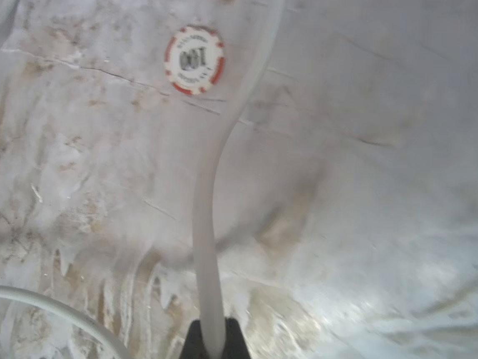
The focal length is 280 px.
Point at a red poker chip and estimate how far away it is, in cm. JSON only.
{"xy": [195, 58], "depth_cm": 17.8}
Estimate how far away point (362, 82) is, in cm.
14.8
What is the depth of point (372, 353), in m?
0.154
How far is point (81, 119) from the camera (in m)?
0.213
